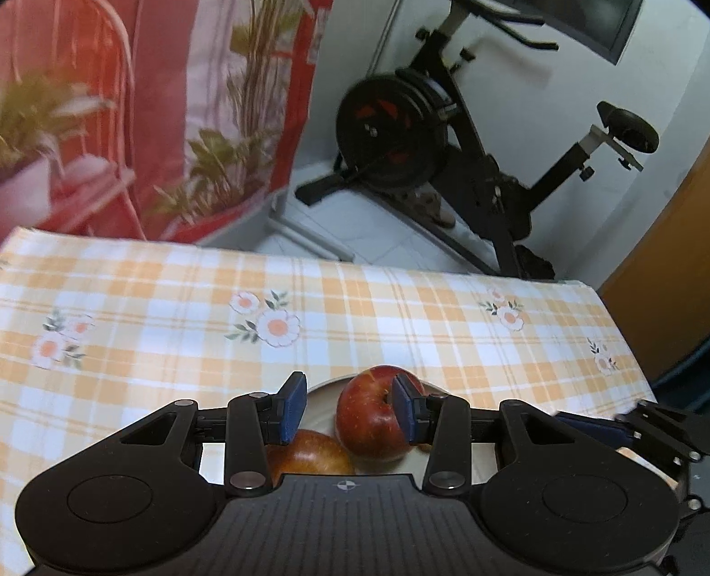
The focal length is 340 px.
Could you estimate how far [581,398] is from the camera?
320 millimetres

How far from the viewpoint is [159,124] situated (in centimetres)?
43.9

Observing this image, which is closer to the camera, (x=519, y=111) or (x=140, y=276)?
(x=140, y=276)

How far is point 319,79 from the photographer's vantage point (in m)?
1.11

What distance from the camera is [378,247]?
3.998 ft

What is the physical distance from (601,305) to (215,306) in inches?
23.19

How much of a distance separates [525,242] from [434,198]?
42.9cm

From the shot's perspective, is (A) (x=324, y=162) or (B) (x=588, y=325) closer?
(B) (x=588, y=325)

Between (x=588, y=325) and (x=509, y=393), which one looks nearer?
(x=509, y=393)

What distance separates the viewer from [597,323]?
43.3 centimetres

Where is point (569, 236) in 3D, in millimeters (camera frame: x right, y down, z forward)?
(865, -215, 1164)

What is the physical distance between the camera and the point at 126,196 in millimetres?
457

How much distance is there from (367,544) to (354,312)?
0.28 m

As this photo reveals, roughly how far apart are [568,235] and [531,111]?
1.680 ft

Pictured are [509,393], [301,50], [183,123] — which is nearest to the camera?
[509,393]

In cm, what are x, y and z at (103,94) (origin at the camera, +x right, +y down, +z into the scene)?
(-33.6, -26.7, 30.6)

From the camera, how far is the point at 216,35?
16.23 inches

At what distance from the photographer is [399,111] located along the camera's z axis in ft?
3.53

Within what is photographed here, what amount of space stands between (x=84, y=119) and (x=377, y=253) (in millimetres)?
1003

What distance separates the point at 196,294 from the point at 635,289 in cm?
87.3

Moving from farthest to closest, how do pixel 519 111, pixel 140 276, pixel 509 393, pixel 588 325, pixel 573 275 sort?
pixel 573 275 > pixel 519 111 > pixel 588 325 > pixel 509 393 > pixel 140 276

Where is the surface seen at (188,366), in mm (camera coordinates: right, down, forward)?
(-129, 60, 236)

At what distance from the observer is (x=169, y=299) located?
0.27 meters
